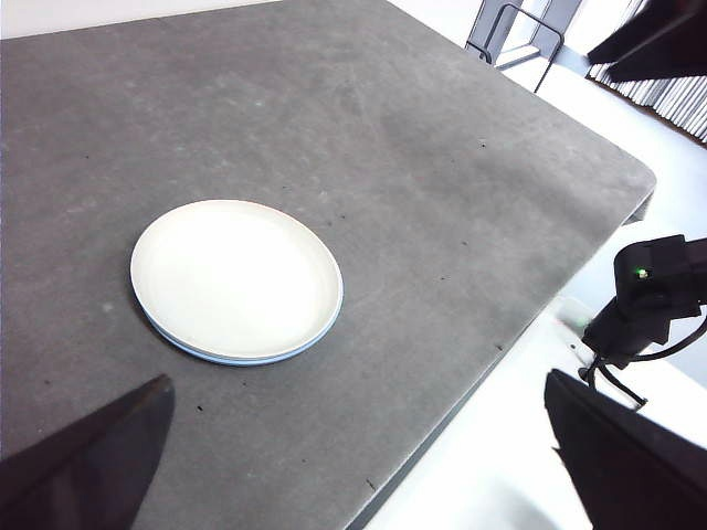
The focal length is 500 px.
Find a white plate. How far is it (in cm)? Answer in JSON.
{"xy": [234, 278], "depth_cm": 52.9}
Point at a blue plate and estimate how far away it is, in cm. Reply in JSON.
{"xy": [264, 360], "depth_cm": 47.1}
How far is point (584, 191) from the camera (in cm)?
84.1
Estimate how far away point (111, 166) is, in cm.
59.9
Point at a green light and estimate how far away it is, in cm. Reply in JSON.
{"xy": [642, 273], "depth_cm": 51.2}
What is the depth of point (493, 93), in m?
1.000
